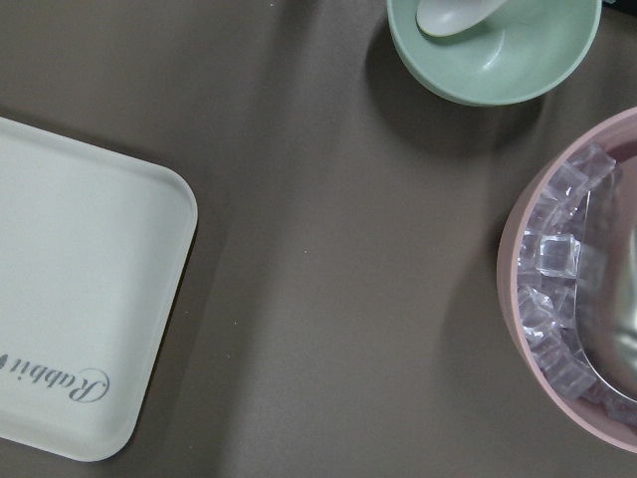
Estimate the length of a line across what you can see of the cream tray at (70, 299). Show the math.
Real size ≈ 22.7 cm
Edge pixels: (16, 441), (105, 150)
Apparent size = √((105 − 16)² + (441 − 150)²) = 304 px
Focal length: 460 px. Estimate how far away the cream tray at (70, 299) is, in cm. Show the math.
Distance = focal length × real size ÷ apparent size = 460 × 22.7 ÷ 304 = 34.3 cm
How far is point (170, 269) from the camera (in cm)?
34.3
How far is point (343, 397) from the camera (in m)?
0.348
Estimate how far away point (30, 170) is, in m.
0.342
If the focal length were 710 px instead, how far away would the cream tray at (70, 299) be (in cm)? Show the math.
Distance = focal length × real size ÷ apparent size = 710 × 22.7 ÷ 304 = 53.0 cm
